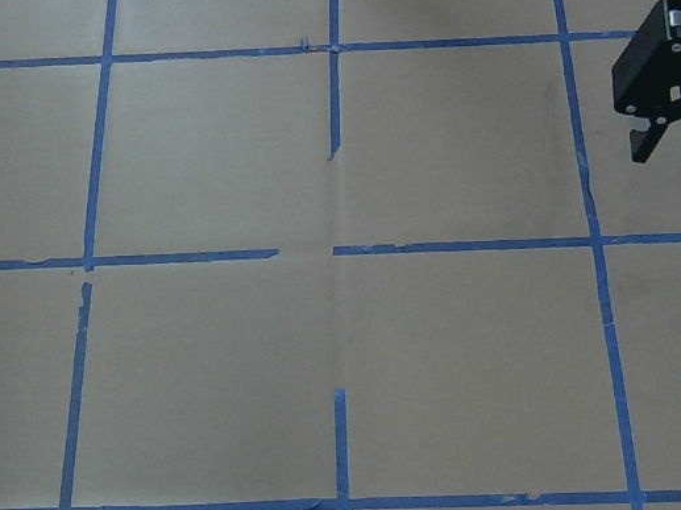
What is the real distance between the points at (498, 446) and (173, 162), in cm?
42.4
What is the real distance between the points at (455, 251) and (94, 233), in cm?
35.2
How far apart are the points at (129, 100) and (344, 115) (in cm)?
22.7
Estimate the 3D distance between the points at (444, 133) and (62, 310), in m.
0.41
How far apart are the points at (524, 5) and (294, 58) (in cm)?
25.4
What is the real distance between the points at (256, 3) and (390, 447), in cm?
51.0
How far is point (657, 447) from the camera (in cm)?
79.1
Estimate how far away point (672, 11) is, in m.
0.43
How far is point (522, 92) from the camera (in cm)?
94.3
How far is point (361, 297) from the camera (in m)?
0.86
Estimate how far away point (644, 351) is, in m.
0.83
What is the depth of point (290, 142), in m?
0.94
